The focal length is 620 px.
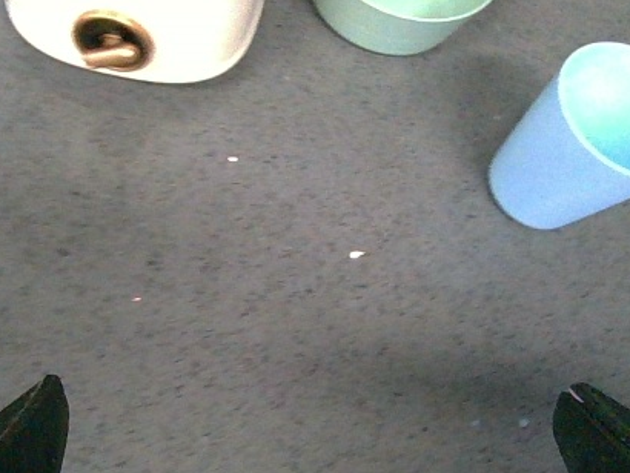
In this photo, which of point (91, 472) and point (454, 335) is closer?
point (91, 472)

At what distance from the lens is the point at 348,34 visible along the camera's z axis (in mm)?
379

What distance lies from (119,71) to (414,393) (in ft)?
0.721

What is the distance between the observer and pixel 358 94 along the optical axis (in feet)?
1.230

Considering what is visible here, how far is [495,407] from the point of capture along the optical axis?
314 millimetres

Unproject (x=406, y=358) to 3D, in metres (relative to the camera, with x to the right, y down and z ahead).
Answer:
(0.046, 0.062, 0.313)

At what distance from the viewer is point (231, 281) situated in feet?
0.997

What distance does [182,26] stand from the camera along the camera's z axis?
0.940 ft

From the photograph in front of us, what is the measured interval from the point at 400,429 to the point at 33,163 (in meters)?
0.226

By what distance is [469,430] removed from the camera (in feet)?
1.001

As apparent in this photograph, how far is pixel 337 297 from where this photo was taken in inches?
12.46

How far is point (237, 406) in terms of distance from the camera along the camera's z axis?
11.01 inches

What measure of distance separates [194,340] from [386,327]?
0.098m

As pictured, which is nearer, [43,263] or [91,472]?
[91,472]

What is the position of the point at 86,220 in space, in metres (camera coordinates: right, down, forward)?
(-0.113, -0.008, 0.297)

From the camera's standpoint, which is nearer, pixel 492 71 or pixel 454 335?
pixel 454 335

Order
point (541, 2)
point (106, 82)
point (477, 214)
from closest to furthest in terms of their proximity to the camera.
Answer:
point (106, 82) → point (477, 214) → point (541, 2)

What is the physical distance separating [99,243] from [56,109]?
8.1 cm

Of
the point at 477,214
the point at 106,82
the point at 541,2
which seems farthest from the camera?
the point at 541,2

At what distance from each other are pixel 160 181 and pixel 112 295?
6.7 centimetres

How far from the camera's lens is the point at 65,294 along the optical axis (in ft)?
0.914

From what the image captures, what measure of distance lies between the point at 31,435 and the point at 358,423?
229mm

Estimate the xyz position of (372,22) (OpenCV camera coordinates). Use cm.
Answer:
(3.2, -12.0, 35.6)
